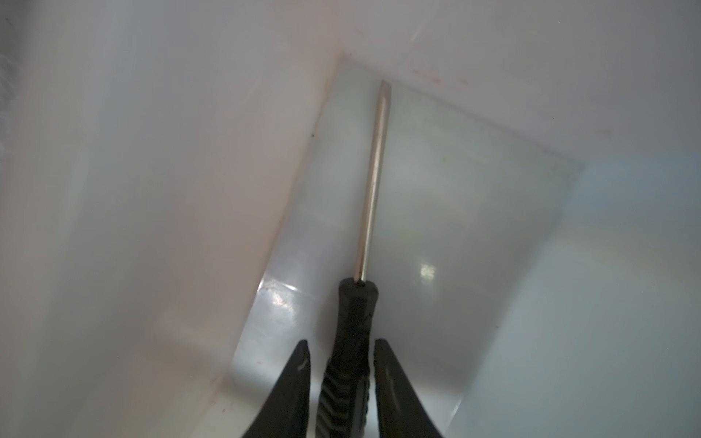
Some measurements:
Input: Should the arm shift up or down, in the image from its camera, to be aimed at the screwdriver?
Output: Nudge it down.
Input: From this vantage point, how far off is the screwdriver, in meters?
Output: It's roughly 0.090 m from the lens.
